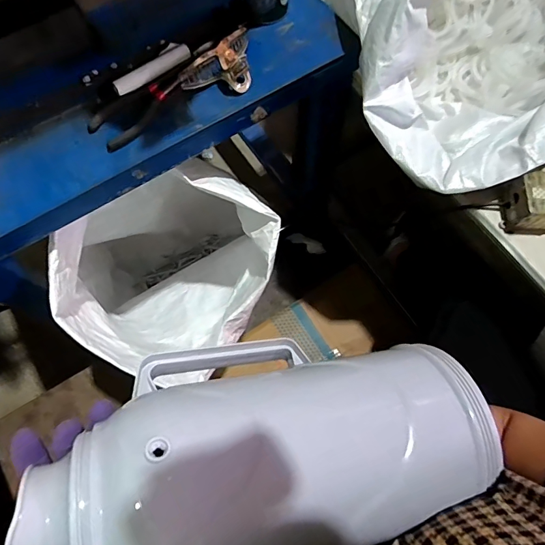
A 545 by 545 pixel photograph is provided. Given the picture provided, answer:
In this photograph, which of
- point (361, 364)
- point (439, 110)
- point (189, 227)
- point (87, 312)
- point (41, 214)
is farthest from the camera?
point (189, 227)

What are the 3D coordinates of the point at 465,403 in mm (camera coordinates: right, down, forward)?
(159, 108, 336)

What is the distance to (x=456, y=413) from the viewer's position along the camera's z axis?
0.330 metres

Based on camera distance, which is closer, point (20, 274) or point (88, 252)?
point (20, 274)

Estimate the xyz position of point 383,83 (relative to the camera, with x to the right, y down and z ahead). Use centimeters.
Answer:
(13.7, -23.3, 50.4)

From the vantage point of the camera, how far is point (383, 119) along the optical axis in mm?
523

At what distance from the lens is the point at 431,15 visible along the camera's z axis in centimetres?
58.6

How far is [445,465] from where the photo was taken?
32.0 centimetres

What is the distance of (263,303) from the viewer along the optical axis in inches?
38.52

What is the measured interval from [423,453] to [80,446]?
256 millimetres

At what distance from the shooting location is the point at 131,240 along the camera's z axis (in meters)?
1.071

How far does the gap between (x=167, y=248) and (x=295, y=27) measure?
68.4 cm

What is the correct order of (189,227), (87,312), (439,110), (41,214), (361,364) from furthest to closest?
(189,227) > (87,312) > (439,110) > (41,214) > (361,364)

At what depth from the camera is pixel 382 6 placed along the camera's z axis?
19.23 inches

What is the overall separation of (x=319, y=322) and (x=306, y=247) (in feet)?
0.619

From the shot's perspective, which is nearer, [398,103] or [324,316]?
[398,103]

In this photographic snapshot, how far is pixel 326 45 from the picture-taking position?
22.55 inches

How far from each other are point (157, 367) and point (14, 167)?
34.5cm

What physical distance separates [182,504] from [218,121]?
17.70 inches

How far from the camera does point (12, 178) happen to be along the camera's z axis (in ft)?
1.709

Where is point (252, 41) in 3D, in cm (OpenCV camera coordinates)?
(-2.8, -32.5, 57.5)

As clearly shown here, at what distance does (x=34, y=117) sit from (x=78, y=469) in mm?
472

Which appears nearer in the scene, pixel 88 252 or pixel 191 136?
pixel 191 136
